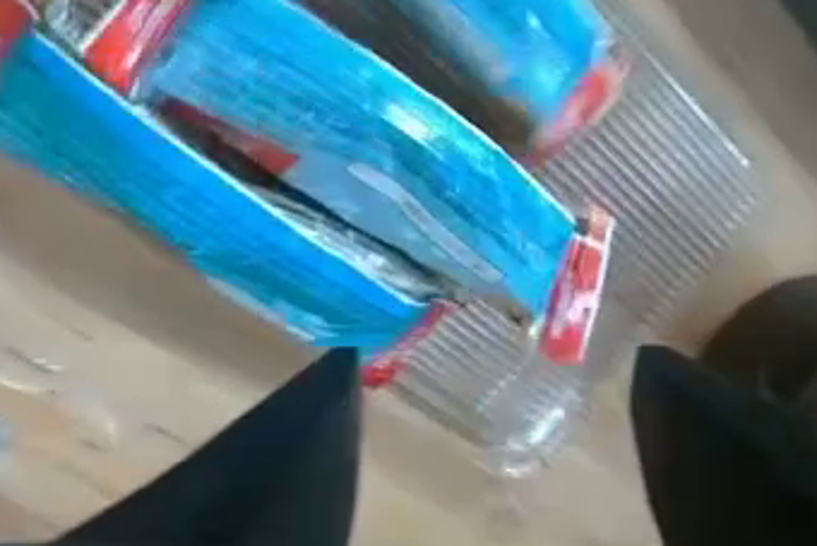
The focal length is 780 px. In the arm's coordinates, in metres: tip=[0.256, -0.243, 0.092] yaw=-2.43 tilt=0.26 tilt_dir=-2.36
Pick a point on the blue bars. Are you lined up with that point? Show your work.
Blue bars: pixel (328, 145)
Going straight down, the gripper lands at: (381, 214)
Offset right in the image ~ -0.012 m
Offset up in the image ~ 0.017 m
Image right, in the arm's axes = (cos(yaw), sin(yaw)) = (cos(-2.43), sin(-2.43)) = (-0.757, -0.653)
Image up, in the arm's axes = (-sin(yaw), cos(yaw)) = (0.653, -0.757)
Move = offset right * image right + offset up * image up = -0.012 * (-0.757, -0.653) + 0.017 * (0.653, -0.757) = (0.020, -0.005) m
New position = tip + move = (0.256, -0.243) + (0.020, -0.005) = (0.276, -0.248) m
Length of the move = sqrt(0.020**2 + (-0.005)**2) = 0.021 m
Lined up (within 0.02 m)? 0.021 >= 0.02, so no
